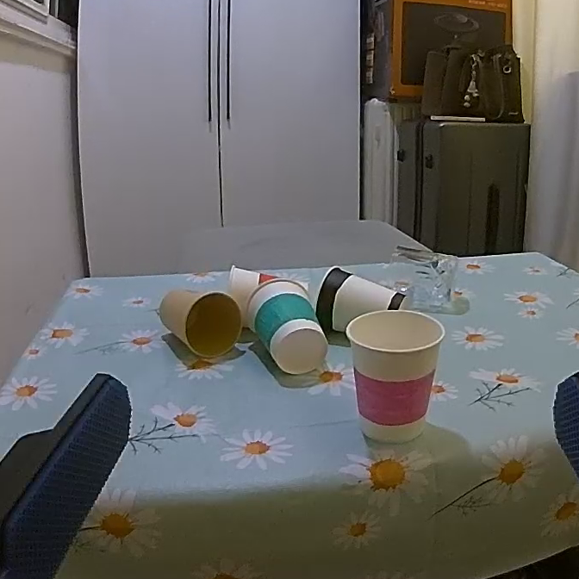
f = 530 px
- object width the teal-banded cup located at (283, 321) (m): 0.06
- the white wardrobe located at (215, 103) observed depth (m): 1.76
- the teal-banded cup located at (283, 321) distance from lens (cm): 51
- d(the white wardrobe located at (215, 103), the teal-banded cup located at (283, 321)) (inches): 55
